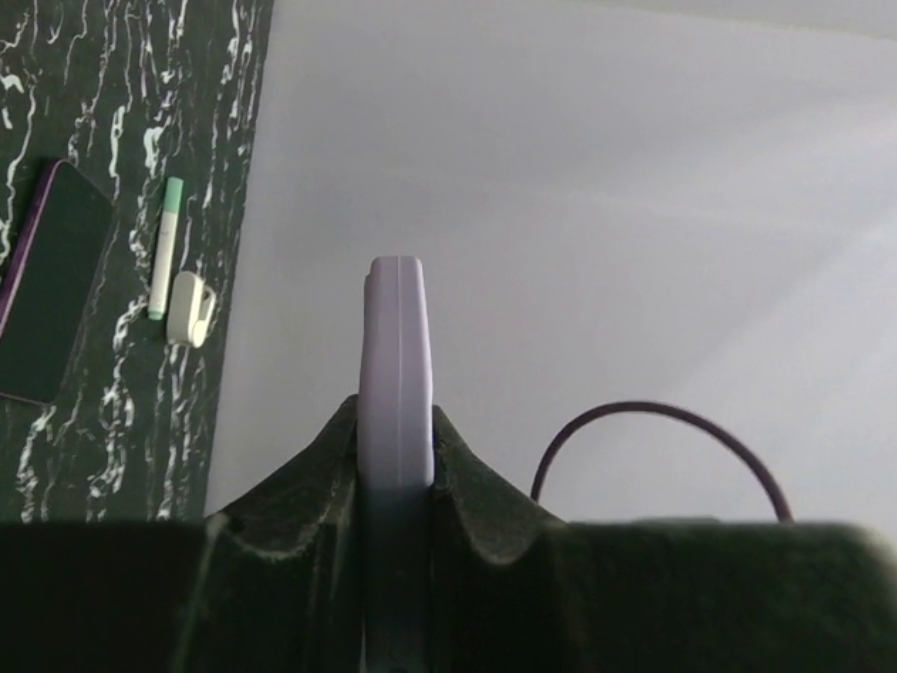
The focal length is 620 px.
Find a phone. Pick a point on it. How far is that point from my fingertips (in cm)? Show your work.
Where the fingertips would meet: pixel (394, 411), depth ≈ 14.9 cm
Phone: pixel (40, 306), depth ≈ 36.9 cm
Forward = object depth − fingertip depth = 36.9 − 14.9 = 22.0 cm
Right of the fingertips ≈ -21.8 cm
Down from the fingertips ≈ -3.6 cm
Straight-line distance = √(forward² + right² + down²) = √(22.0² + (-21.8)² + (-3.6)²) = 31.2 cm
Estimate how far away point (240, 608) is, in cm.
4.4
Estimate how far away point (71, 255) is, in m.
0.393
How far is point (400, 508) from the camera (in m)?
0.094
